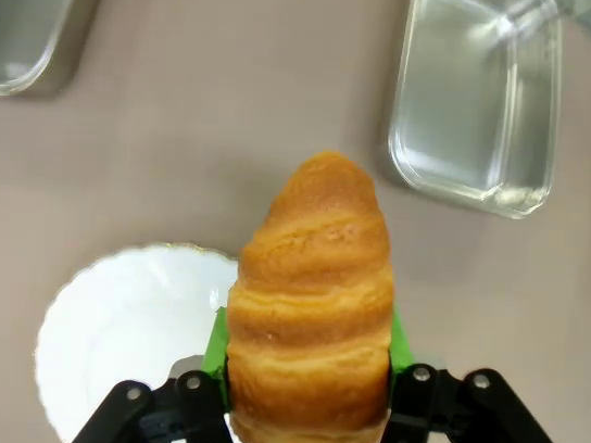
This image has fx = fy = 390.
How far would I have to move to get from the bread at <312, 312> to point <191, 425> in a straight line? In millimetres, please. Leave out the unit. 43
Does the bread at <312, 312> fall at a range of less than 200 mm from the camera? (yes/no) Yes.
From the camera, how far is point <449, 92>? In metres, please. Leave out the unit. 0.274
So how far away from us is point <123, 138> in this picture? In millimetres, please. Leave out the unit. 246
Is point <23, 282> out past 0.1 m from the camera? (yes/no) Yes.
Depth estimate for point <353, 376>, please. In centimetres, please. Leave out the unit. 10.1
